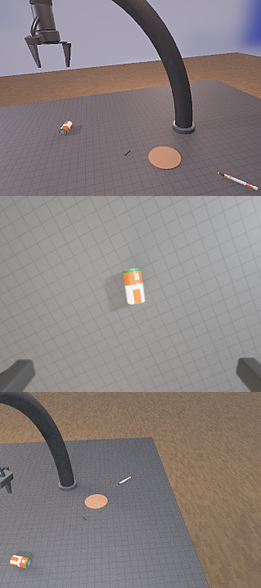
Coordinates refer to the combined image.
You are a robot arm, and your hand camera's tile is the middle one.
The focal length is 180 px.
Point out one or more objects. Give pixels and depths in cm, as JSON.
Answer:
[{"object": "battery", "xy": [134, 286], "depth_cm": 32.7}]

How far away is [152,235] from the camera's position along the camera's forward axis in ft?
1.130

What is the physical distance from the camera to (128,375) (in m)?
0.392

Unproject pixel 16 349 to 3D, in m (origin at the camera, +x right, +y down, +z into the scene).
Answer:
(-0.247, 0.120, 0.389)

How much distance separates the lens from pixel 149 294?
362 millimetres

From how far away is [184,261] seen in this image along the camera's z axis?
35.0 centimetres

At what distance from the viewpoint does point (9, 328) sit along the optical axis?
15.02 inches

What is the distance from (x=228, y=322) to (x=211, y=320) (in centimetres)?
3.5

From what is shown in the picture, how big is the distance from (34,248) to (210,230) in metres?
0.329

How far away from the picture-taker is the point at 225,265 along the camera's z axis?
34.9 cm

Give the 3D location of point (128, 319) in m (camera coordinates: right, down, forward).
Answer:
(-0.004, 0.054, 0.372)

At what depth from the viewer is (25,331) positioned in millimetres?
382

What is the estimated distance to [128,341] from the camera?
37.9 centimetres
